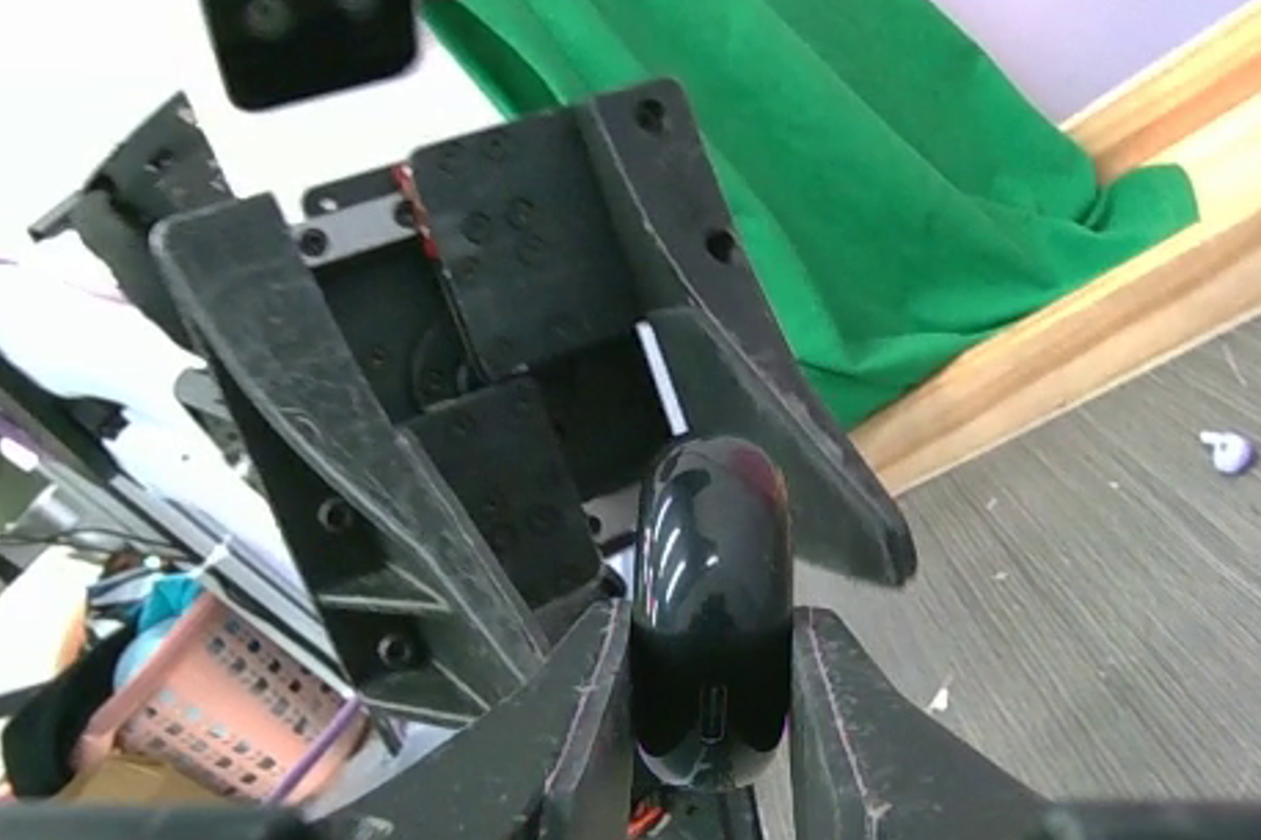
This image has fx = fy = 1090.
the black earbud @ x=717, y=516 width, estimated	19mm
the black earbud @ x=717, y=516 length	44mm
